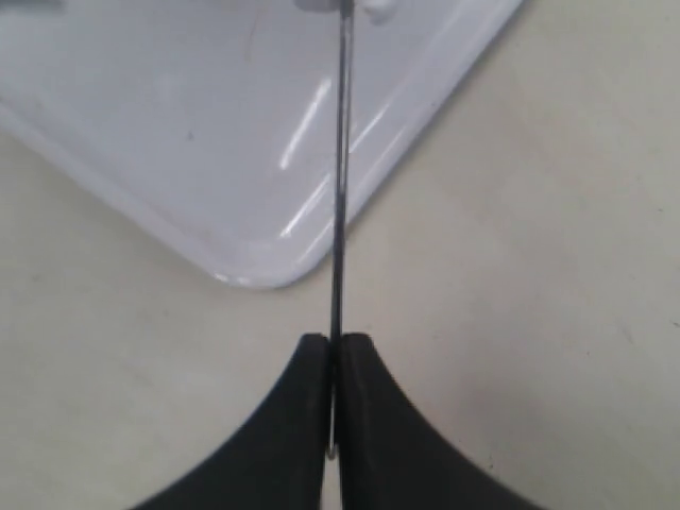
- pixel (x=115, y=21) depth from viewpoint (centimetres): 19.0
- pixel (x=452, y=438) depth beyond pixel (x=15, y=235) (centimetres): 6.1
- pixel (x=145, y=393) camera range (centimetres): 22.0
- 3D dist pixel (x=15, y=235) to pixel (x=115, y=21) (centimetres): 8.7
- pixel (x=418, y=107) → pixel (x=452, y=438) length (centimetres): 16.0
